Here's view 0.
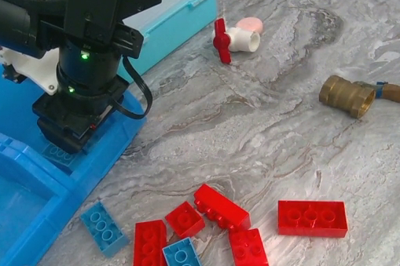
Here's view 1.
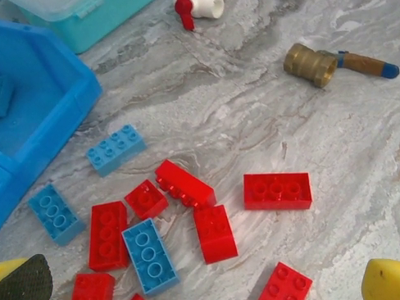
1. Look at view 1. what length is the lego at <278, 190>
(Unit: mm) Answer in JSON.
{"answer_mm": 64}
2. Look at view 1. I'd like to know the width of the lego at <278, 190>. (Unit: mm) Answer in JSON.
{"answer_mm": 36}
